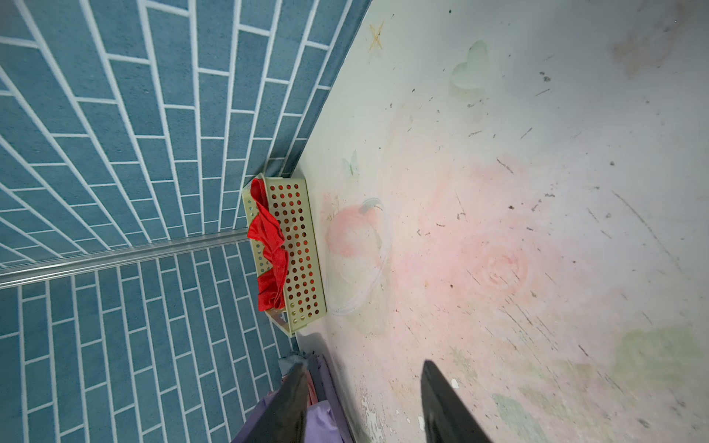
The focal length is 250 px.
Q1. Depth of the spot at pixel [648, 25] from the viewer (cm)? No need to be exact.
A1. Approximately 13 centimetres

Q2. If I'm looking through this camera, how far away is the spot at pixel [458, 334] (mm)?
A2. Approximately 260 millimetres

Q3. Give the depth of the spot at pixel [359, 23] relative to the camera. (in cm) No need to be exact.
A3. Approximately 32 centimetres

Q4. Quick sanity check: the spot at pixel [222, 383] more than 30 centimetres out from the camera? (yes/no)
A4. Yes

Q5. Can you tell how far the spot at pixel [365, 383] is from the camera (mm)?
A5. Approximately 439 millimetres

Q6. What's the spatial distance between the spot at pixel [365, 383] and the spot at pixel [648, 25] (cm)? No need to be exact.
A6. Approximately 49 centimetres

